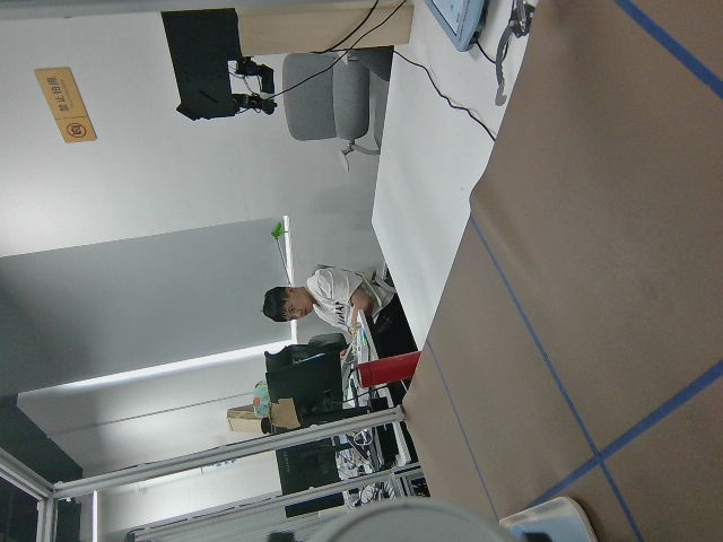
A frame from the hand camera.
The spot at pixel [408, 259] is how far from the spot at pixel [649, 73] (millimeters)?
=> 1086 millimeters
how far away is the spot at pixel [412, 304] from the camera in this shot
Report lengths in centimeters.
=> 155.8 centimeters
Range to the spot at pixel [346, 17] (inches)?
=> 45.9 inches
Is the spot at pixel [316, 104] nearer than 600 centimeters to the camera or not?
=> yes
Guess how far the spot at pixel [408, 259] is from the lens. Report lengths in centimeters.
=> 152.2 centimeters
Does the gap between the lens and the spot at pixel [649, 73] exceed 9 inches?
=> yes
